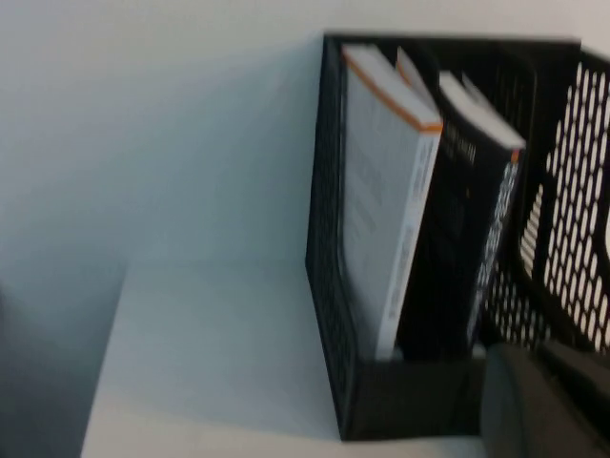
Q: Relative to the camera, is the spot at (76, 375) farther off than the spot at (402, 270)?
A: Yes
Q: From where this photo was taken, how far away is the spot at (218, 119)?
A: Roughly 58 cm
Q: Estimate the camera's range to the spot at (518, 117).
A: Roughly 55 cm
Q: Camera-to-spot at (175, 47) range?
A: Roughly 54 cm
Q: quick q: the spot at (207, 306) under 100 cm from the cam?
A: Yes
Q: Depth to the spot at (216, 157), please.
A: Roughly 59 cm
